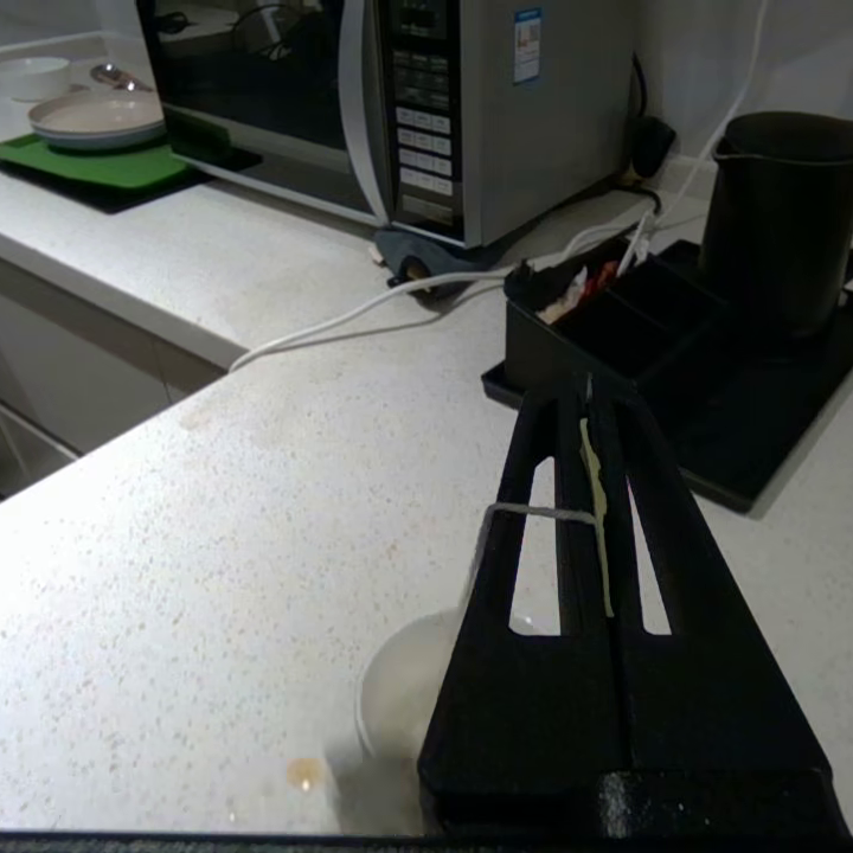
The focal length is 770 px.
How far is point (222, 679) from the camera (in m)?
0.428
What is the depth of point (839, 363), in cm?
67.6
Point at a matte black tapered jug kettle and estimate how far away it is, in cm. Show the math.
Position in the image: (780, 262)
Edges: (785, 346), (817, 115)
Apparent span = sqrt((817 - 785)^2 + (346 - 115)^2) = 233 px
True span: about 19.0 cm
Distance = focal length * true span / apparent span = 770 * 19.0 / 233 = 62.8 cm
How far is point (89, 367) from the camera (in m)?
1.003
